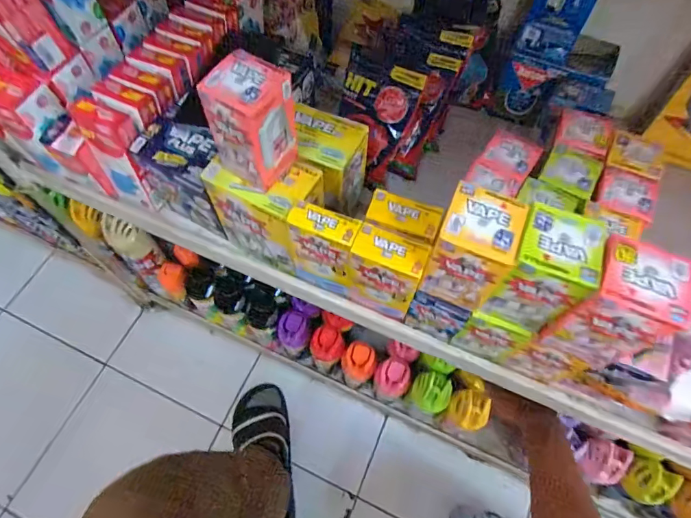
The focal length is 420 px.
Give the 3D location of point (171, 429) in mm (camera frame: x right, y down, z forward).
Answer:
(-471, 460, 1129)

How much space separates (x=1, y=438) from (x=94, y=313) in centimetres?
35.6

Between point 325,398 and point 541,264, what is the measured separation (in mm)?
676

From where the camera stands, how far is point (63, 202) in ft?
2.328

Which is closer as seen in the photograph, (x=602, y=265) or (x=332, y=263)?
(x=602, y=265)

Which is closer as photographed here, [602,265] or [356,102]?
[602,265]

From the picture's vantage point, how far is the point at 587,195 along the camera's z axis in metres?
0.416

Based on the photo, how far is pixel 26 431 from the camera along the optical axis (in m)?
1.058

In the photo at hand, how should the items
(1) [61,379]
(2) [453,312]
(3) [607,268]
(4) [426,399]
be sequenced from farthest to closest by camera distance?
(1) [61,379], (4) [426,399], (2) [453,312], (3) [607,268]

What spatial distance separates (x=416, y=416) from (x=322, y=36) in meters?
0.677

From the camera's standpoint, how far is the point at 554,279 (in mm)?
283

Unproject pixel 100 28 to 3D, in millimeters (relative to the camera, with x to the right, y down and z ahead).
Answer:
(-275, -258, 458)

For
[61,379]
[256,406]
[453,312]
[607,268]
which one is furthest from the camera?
[61,379]

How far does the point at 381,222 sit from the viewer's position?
0.358m

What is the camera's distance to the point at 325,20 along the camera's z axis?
574 mm

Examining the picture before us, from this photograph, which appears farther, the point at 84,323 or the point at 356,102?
the point at 84,323

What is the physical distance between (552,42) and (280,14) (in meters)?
0.340

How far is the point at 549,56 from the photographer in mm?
499

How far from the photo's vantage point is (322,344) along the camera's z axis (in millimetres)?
751

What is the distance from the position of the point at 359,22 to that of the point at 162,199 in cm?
36.0

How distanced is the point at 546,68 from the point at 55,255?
1.099 metres

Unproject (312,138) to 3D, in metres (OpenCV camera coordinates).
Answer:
(-0.032, -0.117, 0.404)

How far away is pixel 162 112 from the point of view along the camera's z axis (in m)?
0.437
